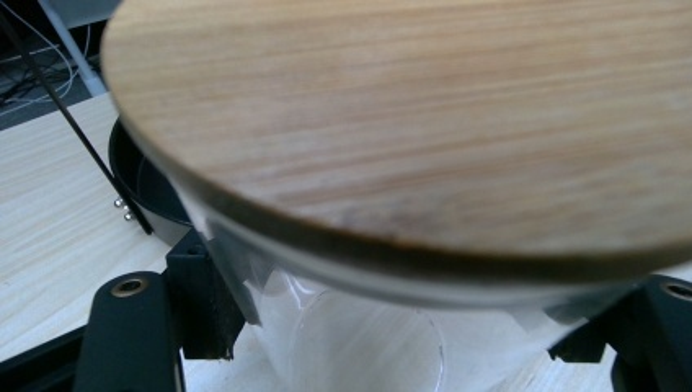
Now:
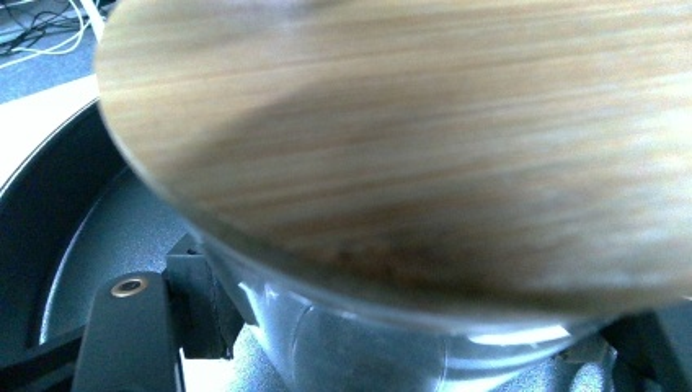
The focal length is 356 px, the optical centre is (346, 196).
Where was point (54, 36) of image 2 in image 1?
[44, 87]
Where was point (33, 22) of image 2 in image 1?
[24, 75]
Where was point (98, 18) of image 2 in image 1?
[86, 67]
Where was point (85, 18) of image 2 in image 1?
[74, 68]
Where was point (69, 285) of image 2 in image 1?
[146, 176]
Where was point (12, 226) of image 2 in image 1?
[121, 139]
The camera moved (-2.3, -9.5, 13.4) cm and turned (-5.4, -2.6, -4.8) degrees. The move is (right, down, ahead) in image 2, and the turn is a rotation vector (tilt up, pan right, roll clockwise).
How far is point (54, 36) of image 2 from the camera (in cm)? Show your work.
Same point in image 1: (44, 87)
Lens distortion: small
With the camera's turn undone = (44, 87) rotated by (5.4, 2.6, 4.8) degrees = (72, 29)
Disparity in x = 72 - 54 = 18 px
Pixels from centre = 72 - 346 = -274 px
Depth = (focal length * move right - pixels from centre * move ahead) / disparity = (356 * (-2.3) - (-274) * 13.4) / 18 = (-818.8 - (-3671.6)) / 18 = 2852.8 / 18 = 158.5 cm
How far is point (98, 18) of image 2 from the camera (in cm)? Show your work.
Same point in image 1: (86, 67)
Lens distortion: small
With the camera's turn undone = (86, 67) rotated by (5.4, 2.6, 4.8) degrees = (113, 11)
Disparity in x = 113 - 98 = 15 px
Pixels from centre = 113 - 346 = -233 px
Depth = (focal length * move right - pixels from centre * move ahead) / disparity = (356 * (-2.3) - (-233) * 13.4) / 15 = (-818.8 - (-3122.2)) / 15 = 2303.4 / 15 = 153.6 cm
